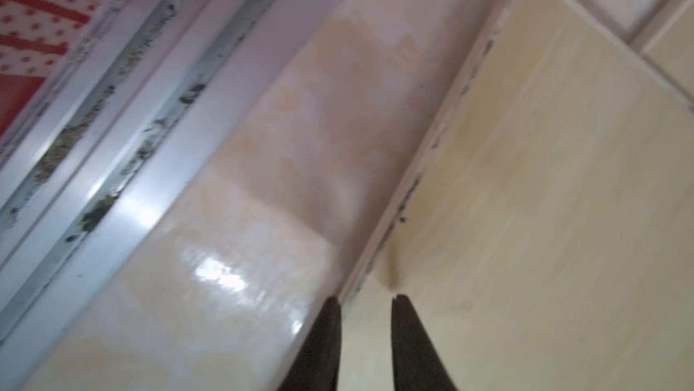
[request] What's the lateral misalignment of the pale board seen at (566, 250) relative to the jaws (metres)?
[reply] Around 0.084 metres right.
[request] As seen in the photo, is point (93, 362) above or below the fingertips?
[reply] In the photo, point (93, 362) is below the fingertips.
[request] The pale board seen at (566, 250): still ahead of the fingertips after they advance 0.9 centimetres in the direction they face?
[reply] yes
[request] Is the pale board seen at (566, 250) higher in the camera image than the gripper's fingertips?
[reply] Yes.
